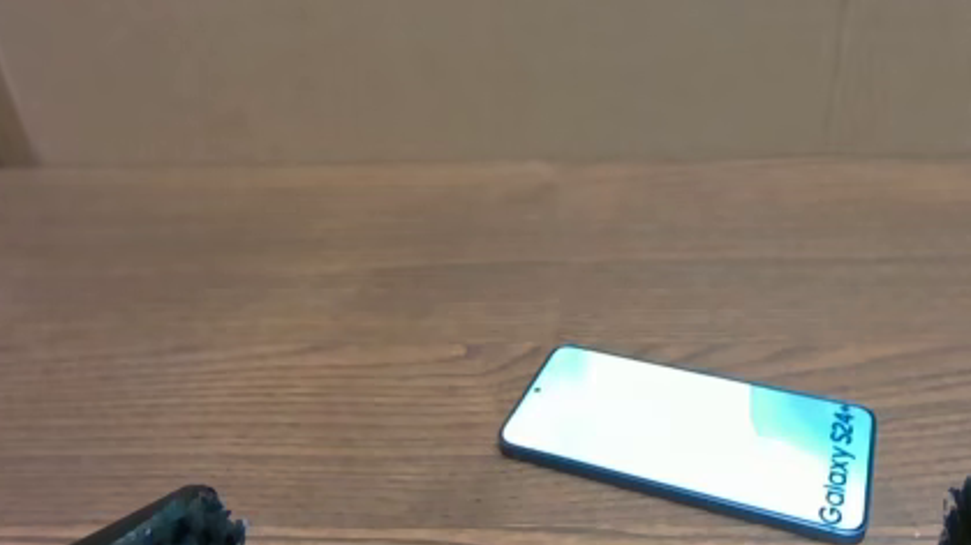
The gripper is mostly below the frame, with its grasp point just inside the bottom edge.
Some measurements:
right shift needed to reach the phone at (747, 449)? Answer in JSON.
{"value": true}

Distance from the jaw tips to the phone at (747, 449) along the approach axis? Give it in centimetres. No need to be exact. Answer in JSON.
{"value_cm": 18}

